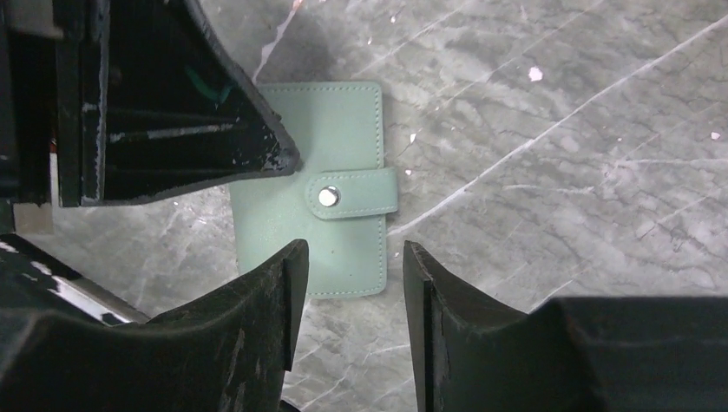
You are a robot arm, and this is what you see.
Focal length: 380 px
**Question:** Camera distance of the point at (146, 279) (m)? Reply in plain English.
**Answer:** Seen from the camera, the point at (146, 279) lies at a depth of 0.208m.

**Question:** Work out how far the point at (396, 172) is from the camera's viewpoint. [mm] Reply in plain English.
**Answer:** The range from the camera to the point at (396, 172) is 195mm.

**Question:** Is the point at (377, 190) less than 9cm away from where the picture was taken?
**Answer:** No.

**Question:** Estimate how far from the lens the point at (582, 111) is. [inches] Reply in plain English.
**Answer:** The z-distance from the camera to the point at (582, 111) is 7.4in.

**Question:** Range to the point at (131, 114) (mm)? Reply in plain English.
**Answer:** The z-distance from the camera to the point at (131, 114) is 113mm.

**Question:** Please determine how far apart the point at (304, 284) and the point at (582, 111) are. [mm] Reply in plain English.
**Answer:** The vector from the point at (304, 284) to the point at (582, 111) has a length of 161mm.

